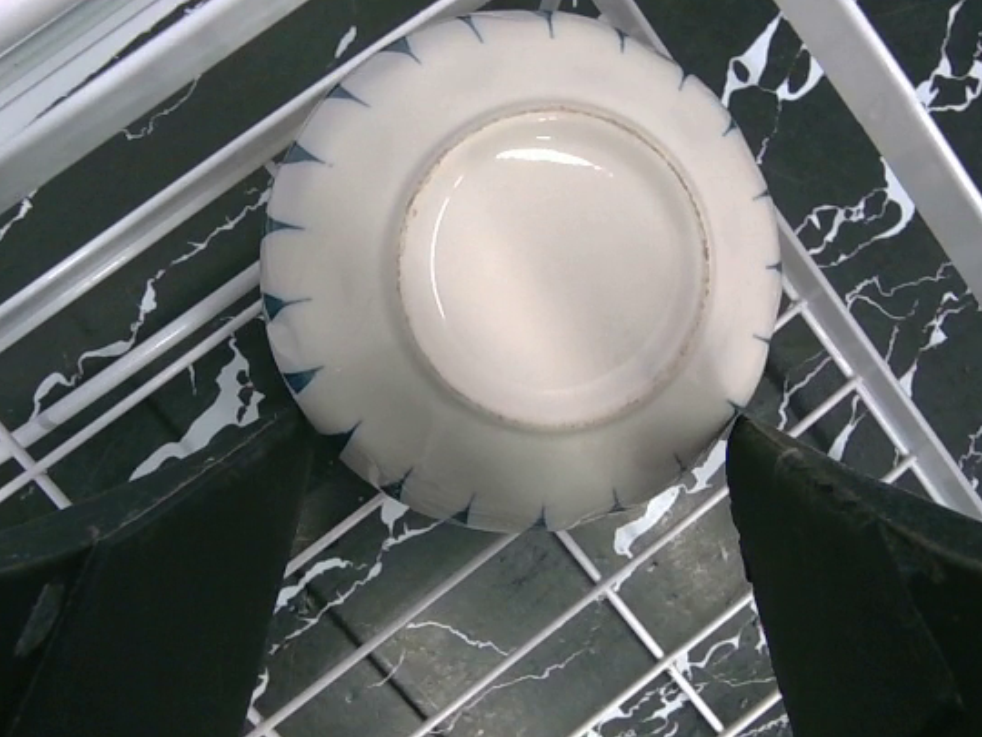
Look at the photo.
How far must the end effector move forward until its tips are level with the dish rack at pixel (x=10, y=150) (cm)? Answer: I'd say 8.4 cm.
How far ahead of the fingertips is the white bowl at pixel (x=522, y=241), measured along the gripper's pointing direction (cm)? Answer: Around 1.2 cm to go.
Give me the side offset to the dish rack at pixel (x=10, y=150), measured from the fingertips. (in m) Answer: 0.141 m to the left, more or less.
